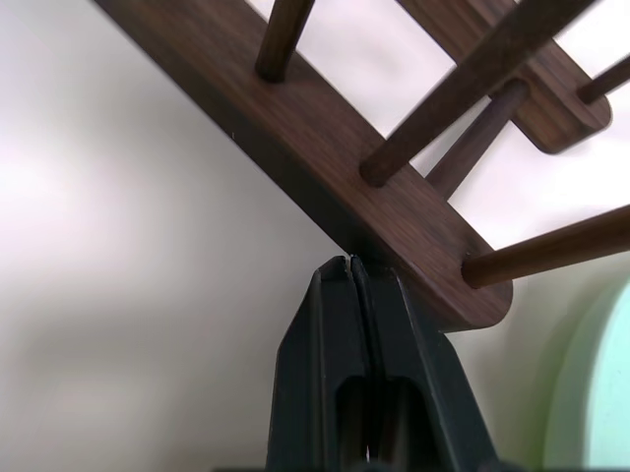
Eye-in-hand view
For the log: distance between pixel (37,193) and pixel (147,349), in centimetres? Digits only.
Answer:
4.7
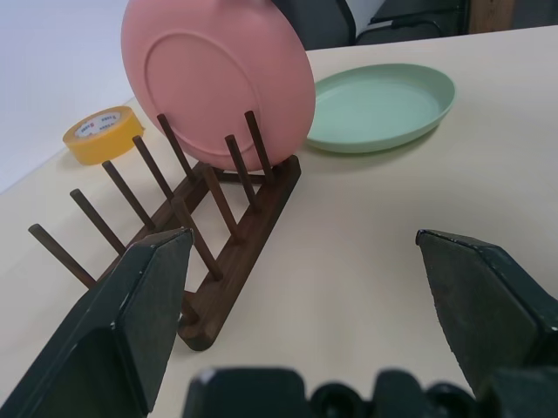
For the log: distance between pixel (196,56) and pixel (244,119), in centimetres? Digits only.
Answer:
5.8
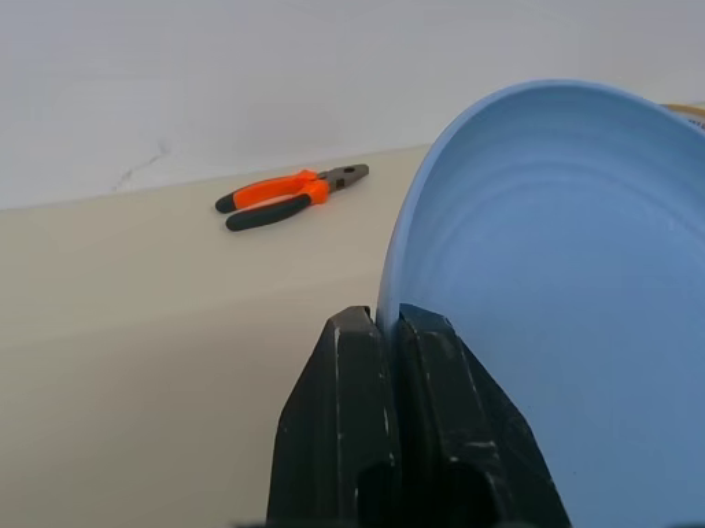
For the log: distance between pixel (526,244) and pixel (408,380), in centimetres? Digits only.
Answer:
8.8
